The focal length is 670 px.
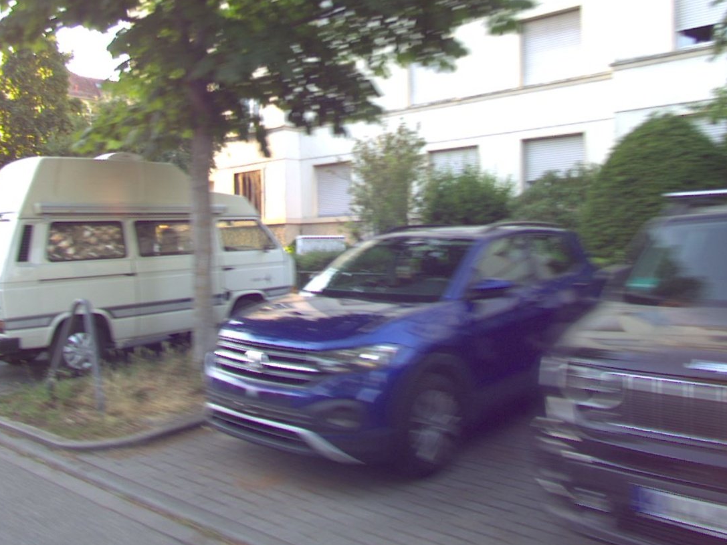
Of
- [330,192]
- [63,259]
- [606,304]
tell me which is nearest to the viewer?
[606,304]

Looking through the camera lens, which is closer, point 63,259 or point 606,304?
point 606,304

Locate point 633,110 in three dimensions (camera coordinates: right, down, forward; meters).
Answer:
(5.91, -3.48, 14.85)

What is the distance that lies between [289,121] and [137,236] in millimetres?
2346

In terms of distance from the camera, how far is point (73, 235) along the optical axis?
7.42 metres

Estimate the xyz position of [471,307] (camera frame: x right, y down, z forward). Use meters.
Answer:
(0.72, 0.23, 4.57)

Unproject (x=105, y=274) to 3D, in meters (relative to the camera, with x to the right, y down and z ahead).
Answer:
(-2.95, 0.02, 7.45)

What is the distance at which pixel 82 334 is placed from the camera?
23.7 ft

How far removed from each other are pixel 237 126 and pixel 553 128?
38.7 ft

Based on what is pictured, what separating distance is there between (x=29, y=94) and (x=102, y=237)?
2340 cm

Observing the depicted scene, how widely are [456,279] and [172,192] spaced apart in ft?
16.3

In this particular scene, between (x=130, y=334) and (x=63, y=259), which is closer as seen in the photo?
(x=63, y=259)

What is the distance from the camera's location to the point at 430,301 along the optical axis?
176 inches

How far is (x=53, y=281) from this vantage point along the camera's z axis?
23.1 feet

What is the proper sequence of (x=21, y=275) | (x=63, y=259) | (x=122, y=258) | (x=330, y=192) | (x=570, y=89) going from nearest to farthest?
(x=21, y=275), (x=63, y=259), (x=122, y=258), (x=570, y=89), (x=330, y=192)

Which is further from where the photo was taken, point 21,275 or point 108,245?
point 108,245

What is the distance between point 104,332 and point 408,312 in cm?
473

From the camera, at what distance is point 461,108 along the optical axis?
59.6 feet

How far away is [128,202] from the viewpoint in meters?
7.91

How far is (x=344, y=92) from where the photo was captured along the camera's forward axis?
7.29m

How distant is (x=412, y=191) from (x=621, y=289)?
9.03m

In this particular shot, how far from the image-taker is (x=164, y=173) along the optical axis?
8.41m

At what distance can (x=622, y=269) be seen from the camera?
4223 millimetres
